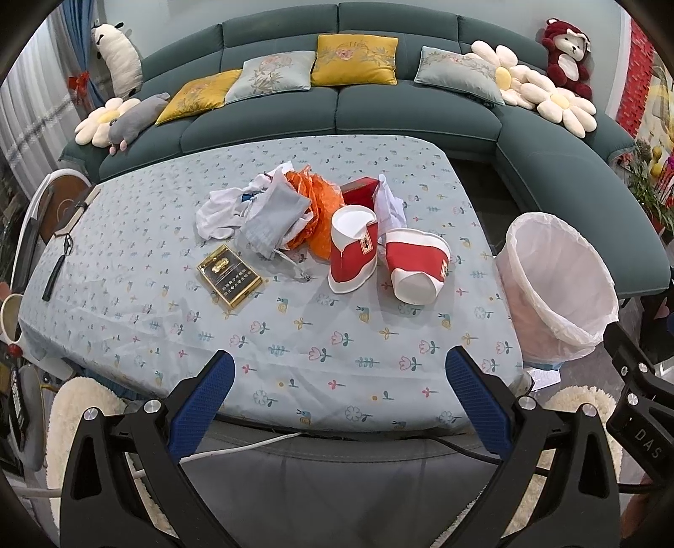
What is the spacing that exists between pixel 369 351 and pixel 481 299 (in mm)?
159

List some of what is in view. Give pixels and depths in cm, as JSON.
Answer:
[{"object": "orange plastic bag", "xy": [314, 202], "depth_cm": 32.9}, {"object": "curved teal fabric sofa", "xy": [379, 113], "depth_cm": 84.1}, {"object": "flat gold-edged black box", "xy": [229, 274], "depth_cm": 32.3}, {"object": "white plastic bag", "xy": [555, 290], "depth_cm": 39.8}, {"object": "pale blue flower-print cloth", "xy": [294, 329], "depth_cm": 28.8}]

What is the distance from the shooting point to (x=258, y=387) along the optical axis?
0.817 ft

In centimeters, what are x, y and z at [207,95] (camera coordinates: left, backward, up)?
(63.7, -92.6, 87.1)

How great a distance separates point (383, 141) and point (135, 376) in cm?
64.4

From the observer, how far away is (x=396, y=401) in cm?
23.5

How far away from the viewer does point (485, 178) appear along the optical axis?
115.2 cm

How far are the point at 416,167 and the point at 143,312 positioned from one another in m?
0.546

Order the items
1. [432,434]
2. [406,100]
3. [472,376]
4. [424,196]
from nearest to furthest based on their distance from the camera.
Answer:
[472,376], [432,434], [424,196], [406,100]

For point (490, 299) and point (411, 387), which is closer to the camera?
point (411, 387)

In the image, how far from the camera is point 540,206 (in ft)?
1.981

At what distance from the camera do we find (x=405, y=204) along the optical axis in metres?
0.400

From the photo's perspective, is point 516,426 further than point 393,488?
No

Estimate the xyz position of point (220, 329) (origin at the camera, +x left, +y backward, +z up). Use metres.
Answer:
(0.143, -0.289, -0.068)

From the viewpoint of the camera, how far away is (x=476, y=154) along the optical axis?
3.009ft

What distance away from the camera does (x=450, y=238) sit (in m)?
0.354

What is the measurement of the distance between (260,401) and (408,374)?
0.157 m

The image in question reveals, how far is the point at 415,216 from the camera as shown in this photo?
384mm
